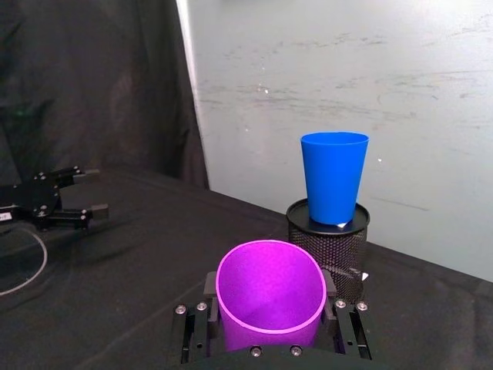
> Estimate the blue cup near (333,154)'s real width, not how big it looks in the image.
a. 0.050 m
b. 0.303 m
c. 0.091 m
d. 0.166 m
a. 0.050 m
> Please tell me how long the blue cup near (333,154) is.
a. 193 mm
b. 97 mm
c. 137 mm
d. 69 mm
b. 97 mm
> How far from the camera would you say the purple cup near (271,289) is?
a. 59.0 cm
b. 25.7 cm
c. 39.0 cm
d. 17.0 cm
d. 17.0 cm
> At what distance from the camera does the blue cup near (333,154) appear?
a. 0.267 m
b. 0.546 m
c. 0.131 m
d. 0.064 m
a. 0.267 m
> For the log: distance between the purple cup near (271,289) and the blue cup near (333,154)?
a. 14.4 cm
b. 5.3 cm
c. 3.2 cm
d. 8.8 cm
a. 14.4 cm
